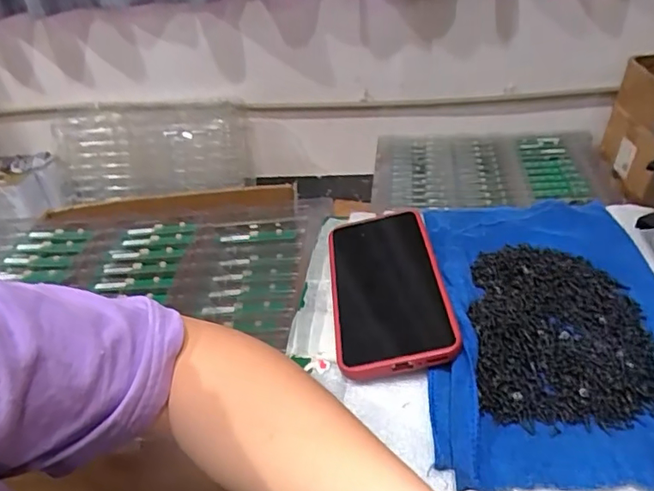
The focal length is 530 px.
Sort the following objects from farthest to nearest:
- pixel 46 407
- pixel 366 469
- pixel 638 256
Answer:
pixel 638 256 > pixel 46 407 > pixel 366 469

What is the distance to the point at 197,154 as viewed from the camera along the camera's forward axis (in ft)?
5.431

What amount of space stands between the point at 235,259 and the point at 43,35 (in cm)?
121.8

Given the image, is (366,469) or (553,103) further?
(553,103)

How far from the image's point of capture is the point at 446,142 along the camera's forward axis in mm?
1605

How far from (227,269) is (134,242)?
0.182 metres

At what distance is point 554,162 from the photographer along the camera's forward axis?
59.96 inches

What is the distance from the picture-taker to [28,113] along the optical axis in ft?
5.757

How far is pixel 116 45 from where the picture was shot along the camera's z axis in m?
1.569

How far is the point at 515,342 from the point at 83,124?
1.699 meters

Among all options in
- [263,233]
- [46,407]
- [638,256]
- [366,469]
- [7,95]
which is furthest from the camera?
[7,95]

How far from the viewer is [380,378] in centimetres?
33.5

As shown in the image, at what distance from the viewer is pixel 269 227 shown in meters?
0.887

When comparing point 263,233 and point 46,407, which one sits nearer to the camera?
point 46,407

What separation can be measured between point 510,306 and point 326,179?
154.7 cm

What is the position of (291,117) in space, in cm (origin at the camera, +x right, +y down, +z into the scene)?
(-10.9, -39.3, 163.2)

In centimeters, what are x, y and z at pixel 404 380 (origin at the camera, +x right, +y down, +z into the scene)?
(4.9, 8.5, 33.4)

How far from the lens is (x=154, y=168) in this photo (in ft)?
5.526

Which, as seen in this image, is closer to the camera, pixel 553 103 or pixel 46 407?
pixel 46 407

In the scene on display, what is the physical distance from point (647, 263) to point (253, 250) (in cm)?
59.9

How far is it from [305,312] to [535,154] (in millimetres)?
1335

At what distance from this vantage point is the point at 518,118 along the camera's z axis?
1.593 metres

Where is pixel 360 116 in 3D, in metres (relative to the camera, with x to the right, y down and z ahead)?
(0.101, -0.396, 1.633)
